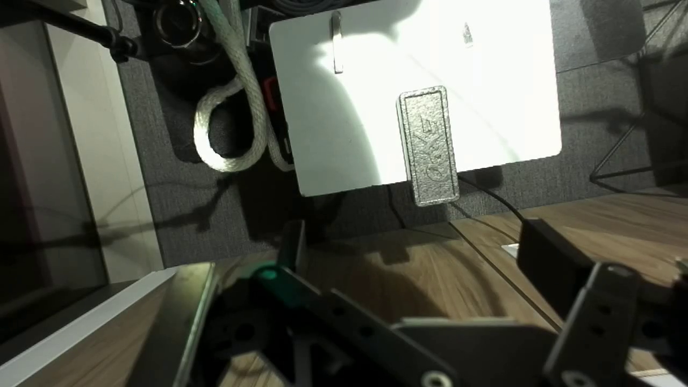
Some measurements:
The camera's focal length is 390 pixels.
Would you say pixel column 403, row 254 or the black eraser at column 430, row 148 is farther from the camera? From the camera's viewpoint, the farther of pixel column 403, row 254 and the black eraser at column 430, row 148 is pixel column 403, row 254.
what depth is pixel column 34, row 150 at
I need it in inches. From the viewpoint of this photo, pixel column 34, row 150 is 46.7 inches away.
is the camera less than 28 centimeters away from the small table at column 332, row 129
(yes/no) no
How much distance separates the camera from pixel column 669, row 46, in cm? From the lens, pixel column 669, row 46 is about 125.8 centimeters away.
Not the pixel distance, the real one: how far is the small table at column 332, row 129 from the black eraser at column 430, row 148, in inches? The small table at column 332, row 129 and the black eraser at column 430, row 148 are 4.4 inches apart.
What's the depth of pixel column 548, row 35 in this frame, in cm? Pixel column 548, row 35 is at a depth of 41.8 centimeters.
